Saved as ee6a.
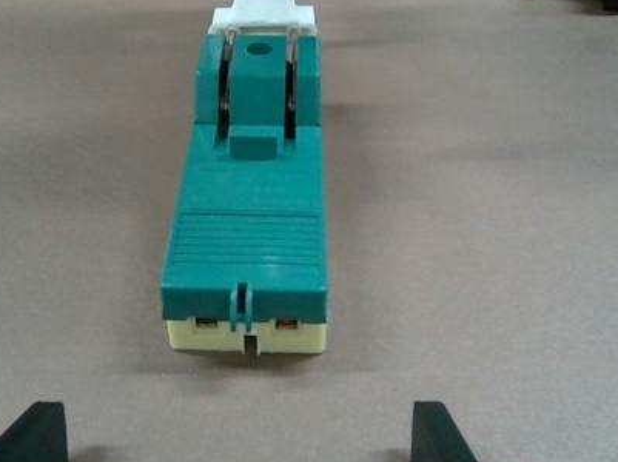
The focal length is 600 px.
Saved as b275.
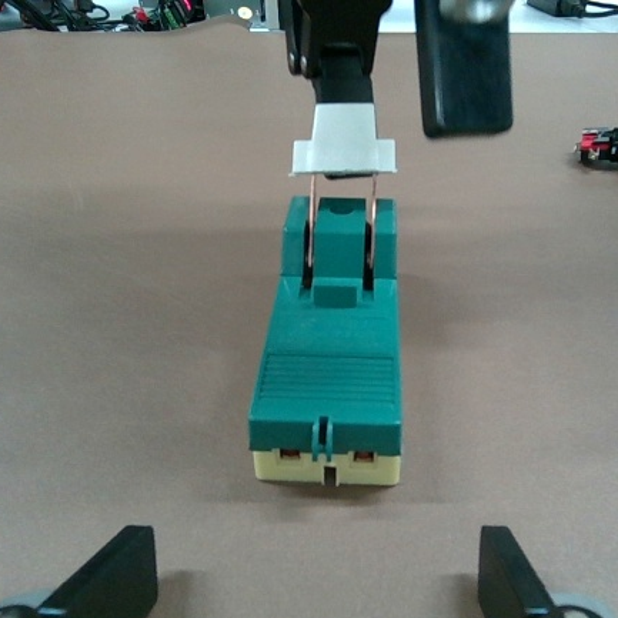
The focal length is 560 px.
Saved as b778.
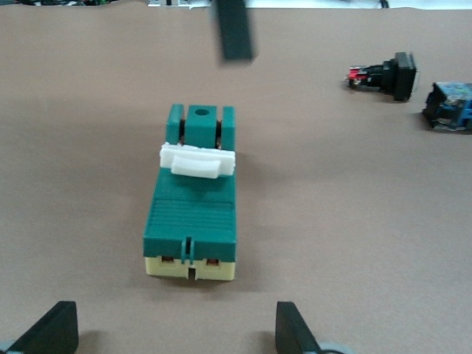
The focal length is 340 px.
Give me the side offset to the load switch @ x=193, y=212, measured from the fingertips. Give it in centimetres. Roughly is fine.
Roughly 1 cm to the right.

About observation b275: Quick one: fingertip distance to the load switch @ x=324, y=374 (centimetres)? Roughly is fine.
Something like 5 cm.

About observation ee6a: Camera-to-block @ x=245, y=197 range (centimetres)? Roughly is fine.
Around 17 cm.

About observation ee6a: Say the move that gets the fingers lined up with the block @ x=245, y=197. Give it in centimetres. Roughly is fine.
The offset is 0 cm to the right and 7 cm up.

